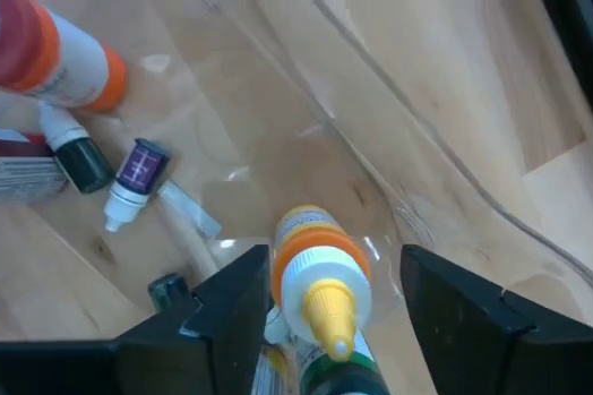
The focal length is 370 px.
For this image, determine the depth of the upright yellow-tipped bottle near (324, 291). I need it in inches.
Answer: 4.1
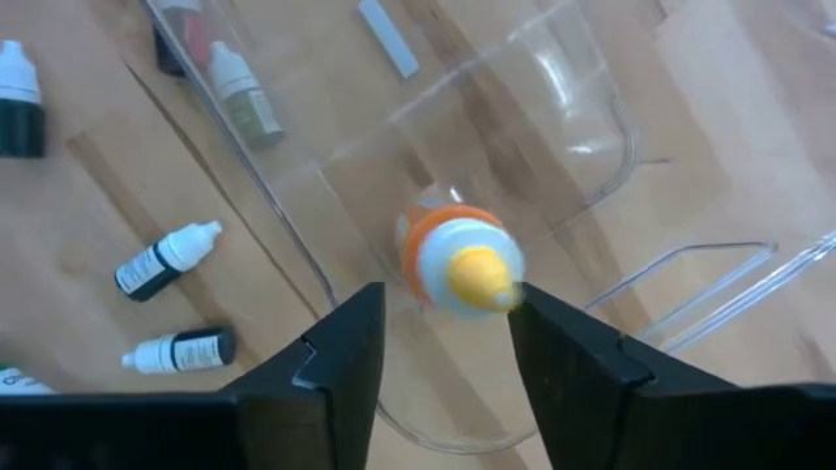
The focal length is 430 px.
For this image, determine the depth of the orange-capped bottle near (460, 265). I need it in inches.
Answer: 4.0
